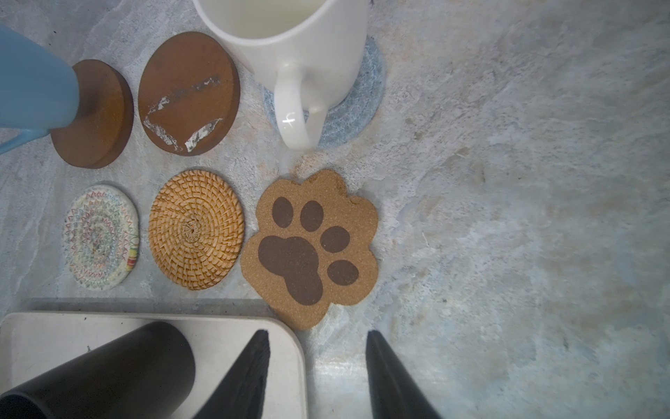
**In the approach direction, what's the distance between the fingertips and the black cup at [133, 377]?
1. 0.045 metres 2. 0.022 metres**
1. 0.045 metres

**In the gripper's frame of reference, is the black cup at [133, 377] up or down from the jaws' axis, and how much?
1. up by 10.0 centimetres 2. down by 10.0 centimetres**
2. down by 10.0 centimetres

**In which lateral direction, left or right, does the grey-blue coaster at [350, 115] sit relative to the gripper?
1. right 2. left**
1. right

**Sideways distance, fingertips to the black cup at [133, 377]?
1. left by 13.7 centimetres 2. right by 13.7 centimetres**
1. left by 13.7 centimetres

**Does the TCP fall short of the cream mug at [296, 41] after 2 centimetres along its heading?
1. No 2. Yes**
2. Yes

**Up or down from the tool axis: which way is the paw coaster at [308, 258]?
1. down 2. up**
1. down

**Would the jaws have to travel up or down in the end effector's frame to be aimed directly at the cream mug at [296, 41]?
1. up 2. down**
1. up

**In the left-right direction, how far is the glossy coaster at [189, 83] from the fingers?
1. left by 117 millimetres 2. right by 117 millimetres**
1. left by 117 millimetres

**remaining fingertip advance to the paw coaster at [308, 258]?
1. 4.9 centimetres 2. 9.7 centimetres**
2. 9.7 centimetres

